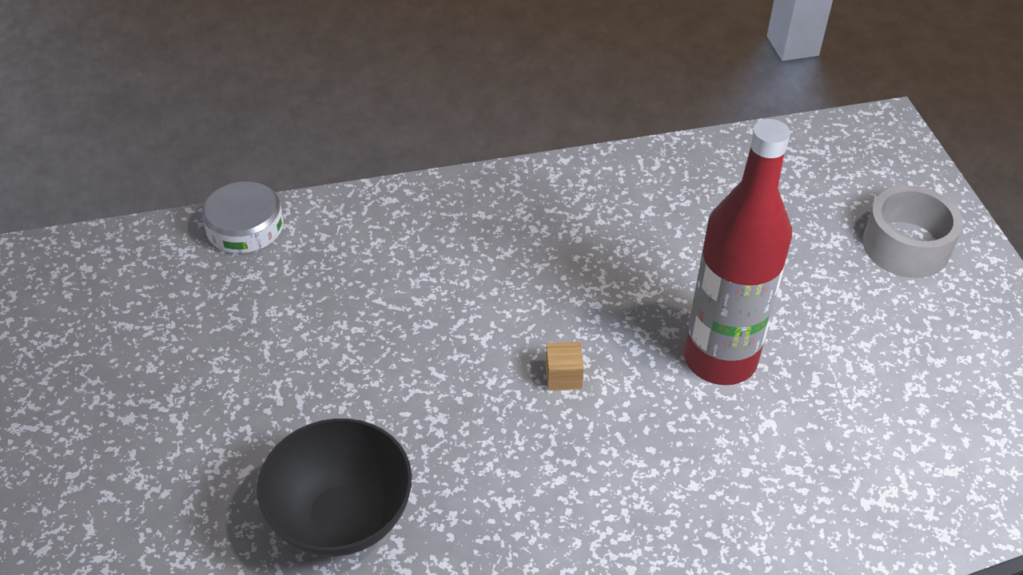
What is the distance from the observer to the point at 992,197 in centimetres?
247.7

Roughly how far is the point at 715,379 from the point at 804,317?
0.447 feet

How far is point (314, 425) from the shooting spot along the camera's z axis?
1091 millimetres

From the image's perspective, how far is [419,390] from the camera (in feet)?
3.885

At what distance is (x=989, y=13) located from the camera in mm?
2906

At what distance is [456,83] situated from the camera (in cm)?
271.0

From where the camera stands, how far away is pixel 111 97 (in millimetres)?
2668

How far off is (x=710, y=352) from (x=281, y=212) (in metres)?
0.498

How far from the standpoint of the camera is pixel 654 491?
1109 mm

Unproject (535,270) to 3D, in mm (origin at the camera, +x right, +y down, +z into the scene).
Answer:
(26, -19, 1293)

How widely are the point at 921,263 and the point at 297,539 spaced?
0.708m

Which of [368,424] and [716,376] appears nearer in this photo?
[368,424]

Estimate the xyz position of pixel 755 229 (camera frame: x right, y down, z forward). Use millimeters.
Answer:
(213, -51, 1041)

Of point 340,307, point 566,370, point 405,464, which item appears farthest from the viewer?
point 340,307

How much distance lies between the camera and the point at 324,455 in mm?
1108

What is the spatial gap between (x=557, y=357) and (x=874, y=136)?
1.773ft

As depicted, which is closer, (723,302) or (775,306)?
(723,302)
